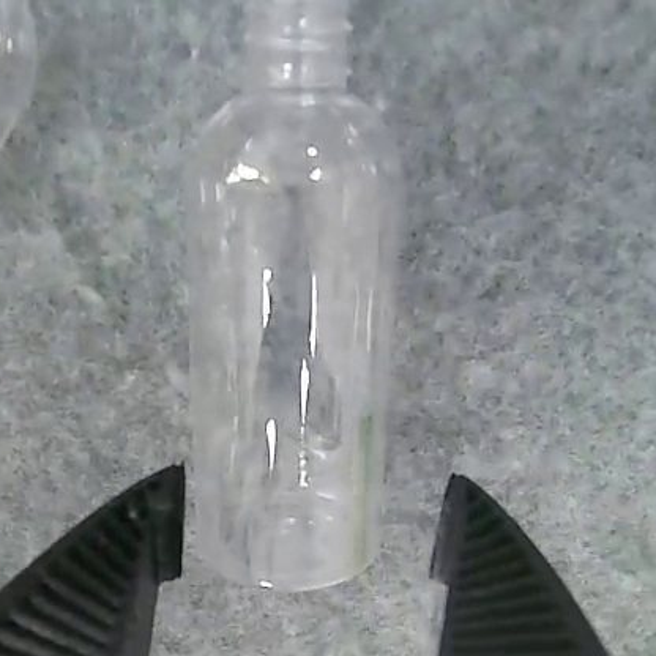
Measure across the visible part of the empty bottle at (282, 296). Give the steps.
Physical size ≈ 4.8 cm
Endpoints: (190, 296), (395, 296)
Apparent size = 395 − 190 = 205 px
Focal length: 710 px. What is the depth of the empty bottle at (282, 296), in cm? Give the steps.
Depth = focal length × physical size / apparent size = 710 × 4.8 / 205 = 16.6 cm
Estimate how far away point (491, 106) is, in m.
0.15
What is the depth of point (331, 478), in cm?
18.4
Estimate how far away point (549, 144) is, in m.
0.16
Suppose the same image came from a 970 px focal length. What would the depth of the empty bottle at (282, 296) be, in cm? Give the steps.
Depth = focal length × physical size / apparent size = 970 × 4.8 / 205 = 22.7 cm
